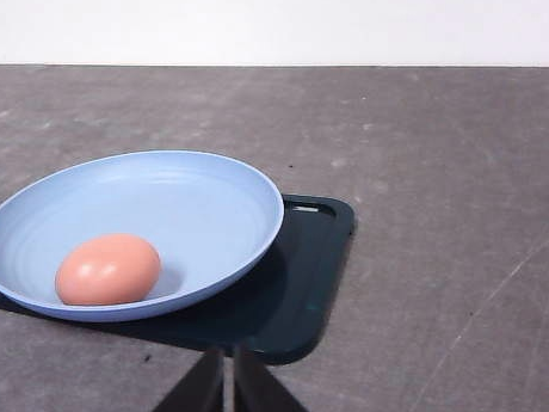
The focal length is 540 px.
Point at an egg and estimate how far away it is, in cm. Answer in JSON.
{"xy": [111, 269], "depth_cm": 28.9}
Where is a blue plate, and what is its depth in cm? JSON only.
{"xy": [207, 208], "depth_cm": 39.6}
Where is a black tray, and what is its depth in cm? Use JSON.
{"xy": [272, 311], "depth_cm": 30.4}
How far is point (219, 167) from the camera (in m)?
0.417
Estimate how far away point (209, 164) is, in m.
0.423
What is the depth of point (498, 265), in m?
0.331
